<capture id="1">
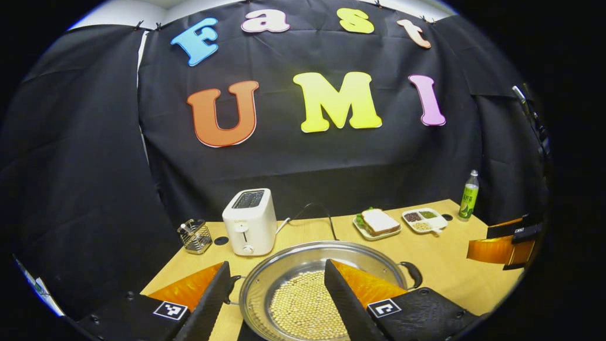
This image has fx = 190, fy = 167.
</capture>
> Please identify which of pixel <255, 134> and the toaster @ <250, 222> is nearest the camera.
the toaster @ <250, 222>
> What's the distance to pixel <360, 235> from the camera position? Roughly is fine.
57 centimetres
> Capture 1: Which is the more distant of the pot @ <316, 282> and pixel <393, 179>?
pixel <393, 179>
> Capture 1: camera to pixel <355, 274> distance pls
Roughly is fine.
11 centimetres
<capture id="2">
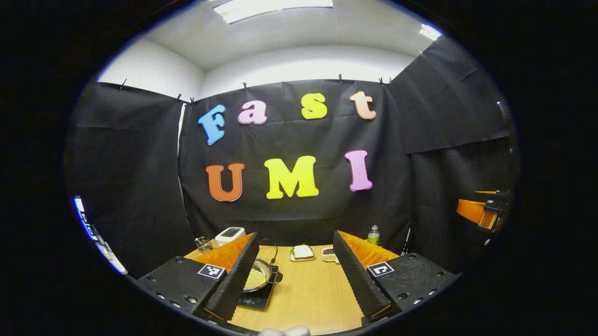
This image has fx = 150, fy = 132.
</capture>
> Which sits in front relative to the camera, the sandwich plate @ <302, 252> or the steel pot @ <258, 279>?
the steel pot
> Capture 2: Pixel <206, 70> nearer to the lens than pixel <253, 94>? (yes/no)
no
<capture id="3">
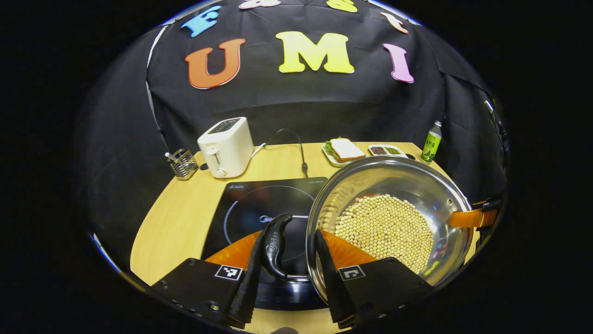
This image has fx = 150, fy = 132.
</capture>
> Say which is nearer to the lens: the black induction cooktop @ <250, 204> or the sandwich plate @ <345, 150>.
the black induction cooktop
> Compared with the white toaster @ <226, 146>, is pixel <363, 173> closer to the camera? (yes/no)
yes
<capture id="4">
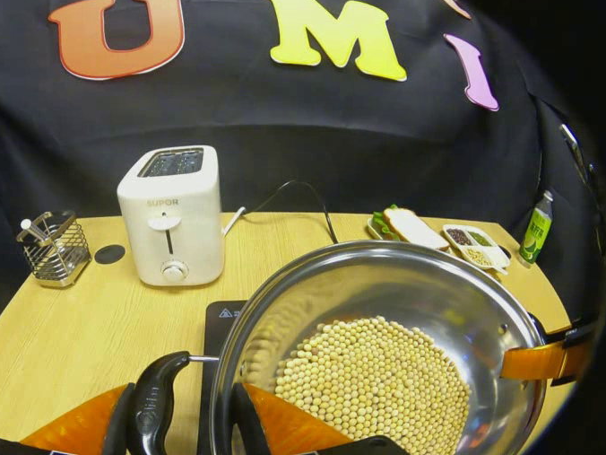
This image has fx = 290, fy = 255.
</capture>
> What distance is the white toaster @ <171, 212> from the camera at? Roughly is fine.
28 centimetres
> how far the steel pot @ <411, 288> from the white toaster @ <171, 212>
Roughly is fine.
26 centimetres
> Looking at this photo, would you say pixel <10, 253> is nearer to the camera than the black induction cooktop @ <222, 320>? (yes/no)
no
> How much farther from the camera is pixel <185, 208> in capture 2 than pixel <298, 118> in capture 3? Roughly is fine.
26 centimetres
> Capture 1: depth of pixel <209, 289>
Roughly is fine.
8 centimetres
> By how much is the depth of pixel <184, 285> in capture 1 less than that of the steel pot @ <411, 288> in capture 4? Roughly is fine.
17 centimetres
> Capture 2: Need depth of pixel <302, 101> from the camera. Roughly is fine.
100 centimetres
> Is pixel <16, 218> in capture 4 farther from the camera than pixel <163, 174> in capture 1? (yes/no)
no
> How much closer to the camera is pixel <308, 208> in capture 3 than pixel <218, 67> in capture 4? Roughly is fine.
20 centimetres
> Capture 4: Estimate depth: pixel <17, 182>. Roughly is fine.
40 centimetres
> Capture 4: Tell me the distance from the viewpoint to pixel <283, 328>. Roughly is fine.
20 centimetres
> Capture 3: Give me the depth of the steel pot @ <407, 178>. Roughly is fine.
20 centimetres
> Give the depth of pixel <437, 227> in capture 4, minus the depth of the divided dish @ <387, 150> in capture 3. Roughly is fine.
12 centimetres
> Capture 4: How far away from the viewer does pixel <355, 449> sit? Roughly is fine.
7 centimetres
